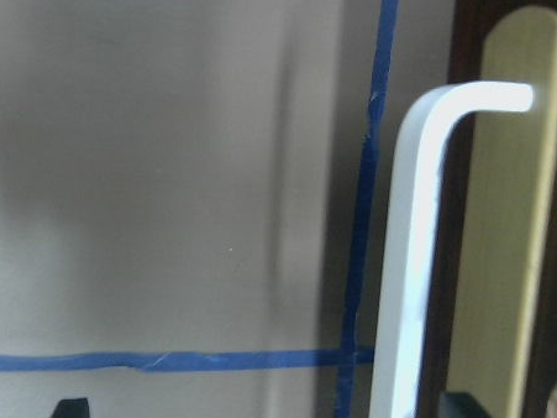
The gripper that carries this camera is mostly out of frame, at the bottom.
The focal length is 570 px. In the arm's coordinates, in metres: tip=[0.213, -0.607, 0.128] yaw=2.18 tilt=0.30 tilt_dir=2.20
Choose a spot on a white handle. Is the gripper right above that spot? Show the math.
White handle: pixel (432, 116)
Going straight down, the gripper lands at: (162, 290)
Gap right in the image ≈ 0.063 m
Gap up in the image ≈ 0.080 m
Image right, in the arm's axes = (cos(yaw), sin(yaw)) = (cos(2.18), sin(2.18)) = (-0.572, 0.820)
Image up, in the arm's axes = (-sin(yaw), cos(yaw)) = (-0.820, -0.572)
Move = gap right * image right + gap up * image up = 0.063 * (-0.572, 0.820) + 0.080 * (-0.820, -0.572) = (-0.102, 0.006) m
New position = tip + move = (0.213, -0.607) + (-0.102, 0.006) = (0.111, -0.601) m
Length of the move = sqrt((-0.102)^2 + 0.006^2) = 0.102 m
Lined up (within 0.02 m)? 0.102 >= 0.02, so no
